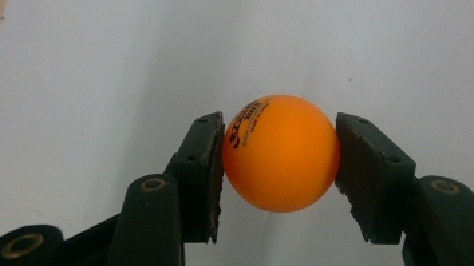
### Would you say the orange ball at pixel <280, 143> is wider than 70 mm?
no

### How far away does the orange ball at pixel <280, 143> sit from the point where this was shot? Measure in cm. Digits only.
7.6

